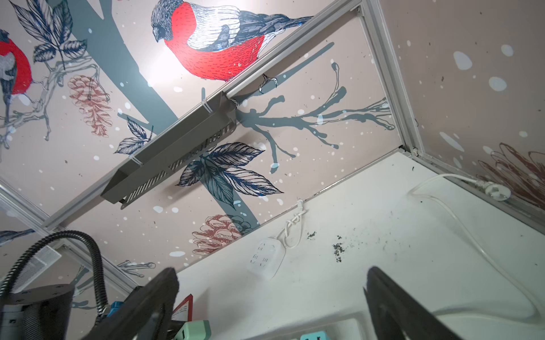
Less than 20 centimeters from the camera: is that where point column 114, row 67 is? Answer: no
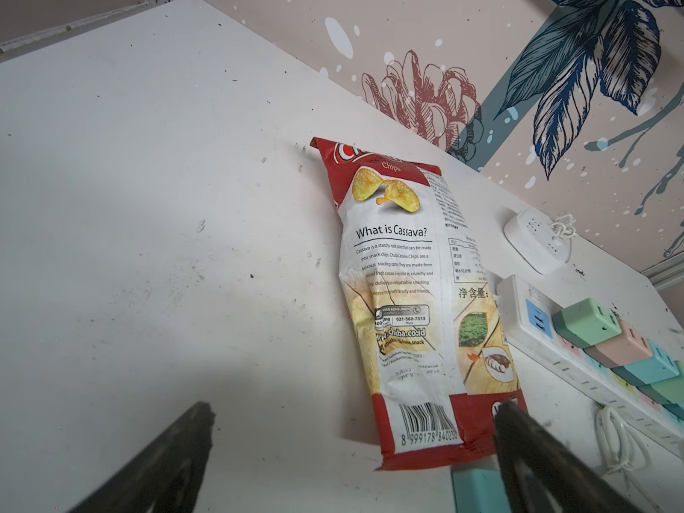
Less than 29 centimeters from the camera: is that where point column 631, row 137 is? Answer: no
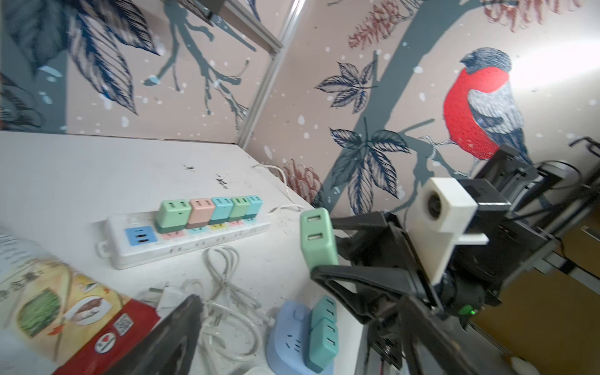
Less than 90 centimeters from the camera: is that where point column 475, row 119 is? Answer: yes
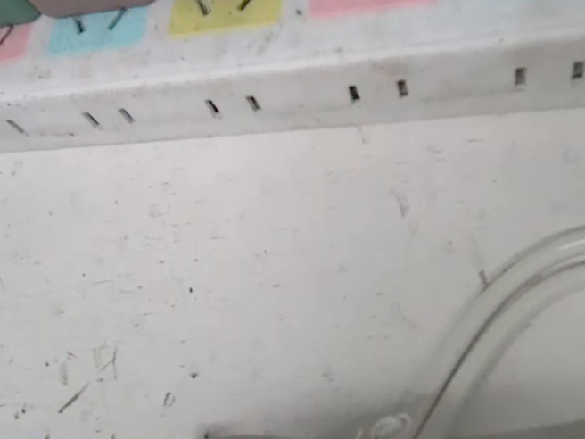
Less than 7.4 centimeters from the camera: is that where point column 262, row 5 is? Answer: no
